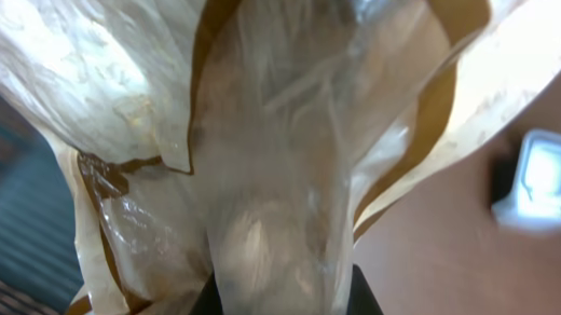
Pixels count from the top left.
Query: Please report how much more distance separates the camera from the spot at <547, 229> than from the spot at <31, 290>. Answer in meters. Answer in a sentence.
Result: The spot at <547, 229> is 0.173m farther back.
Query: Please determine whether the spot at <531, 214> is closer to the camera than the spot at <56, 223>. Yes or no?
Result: No
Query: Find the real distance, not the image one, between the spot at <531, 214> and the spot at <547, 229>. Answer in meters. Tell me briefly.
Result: Close to 0.093m.
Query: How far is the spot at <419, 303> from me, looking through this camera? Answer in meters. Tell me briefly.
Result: Estimated at 0.517m.
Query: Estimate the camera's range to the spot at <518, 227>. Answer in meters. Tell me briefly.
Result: Around 0.569m.
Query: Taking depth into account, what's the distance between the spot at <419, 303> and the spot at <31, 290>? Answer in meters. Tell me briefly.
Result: Best guess: 0.517m.
